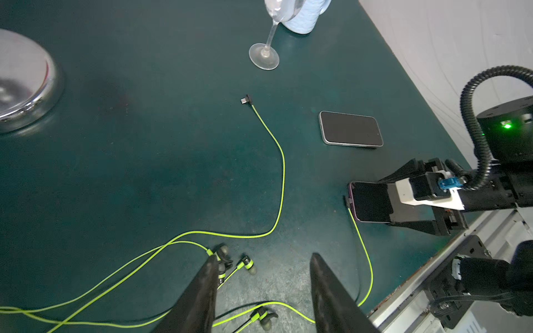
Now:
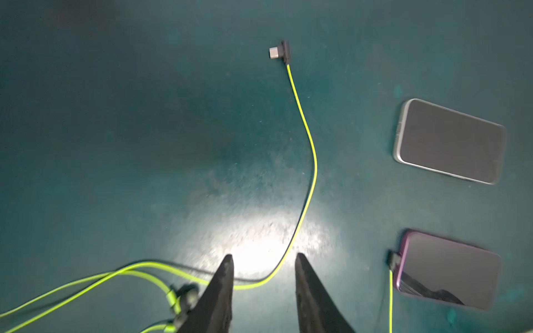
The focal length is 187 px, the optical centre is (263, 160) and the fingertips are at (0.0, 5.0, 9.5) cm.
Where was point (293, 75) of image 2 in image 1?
[256, 109]
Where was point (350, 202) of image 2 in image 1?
[308, 171]
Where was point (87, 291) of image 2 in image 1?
[150, 260]
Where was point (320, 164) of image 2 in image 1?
[284, 152]
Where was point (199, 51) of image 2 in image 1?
[203, 105]
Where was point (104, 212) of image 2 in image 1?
[158, 202]
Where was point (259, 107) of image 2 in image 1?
[241, 128]
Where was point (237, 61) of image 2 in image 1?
[224, 107]
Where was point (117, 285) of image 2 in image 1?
[171, 252]
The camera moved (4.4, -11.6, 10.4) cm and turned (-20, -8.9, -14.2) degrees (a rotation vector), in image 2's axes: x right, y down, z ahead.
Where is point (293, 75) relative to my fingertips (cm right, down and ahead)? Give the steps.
In image 1: (256, 109)
Lens distortion: small
With the camera's turn undone = (256, 109) rotated by (20, 8.9, 14.2) degrees = (311, 31)
Parallax in y = 31 - 75 = -44 px
Pixels from centre = 31 - 160 = -129 px
Depth = (focal length * move down - pixels from centre * move ahead) / parallax = (187 * (-11.6) - (-129) * 10.4) / (-44) = (-2169.2 - (-1341.6)) / (-44) = -827.6 / (-44) = 18.8 cm
Right of the camera: about 3.1 cm
Down from the camera: about -8.1 cm
From the fingertips = (right, down, depth) - fingertips = (3.1, -8.1, 18.8) - (0.0, 5.0, 9.5) = (3.1, -13.1, 9.3) cm
Is that point where the fingertips would close? no
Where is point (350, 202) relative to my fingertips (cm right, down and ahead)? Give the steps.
In image 1: (308, 171)
Lens distortion: small
With the camera's turn undone = (308, 171) rotated by (20, 8.9, 14.2) degrees = (346, 119)
Parallax in y = 119 - 202 = -83 px
Pixels from centre = 119 - 160 = -41 px
Depth = (focal length * move down - pixels from centre * move ahead) / parallax = (187 * (-11.6) - (-41) * 10.4) / (-83) = (-2169.2 - (-426.4)) / (-83) = -1742.8 / (-83) = 21.0 cm
Right of the camera: about 9.8 cm
Down from the camera: about 4.3 cm
From the fingertips = (right, down, depth) - fingertips = (9.8, 4.3, 21.0) - (0.0, 5.0, 9.5) = (9.8, -0.7, 11.5) cm
Is that point where the fingertips would close? no
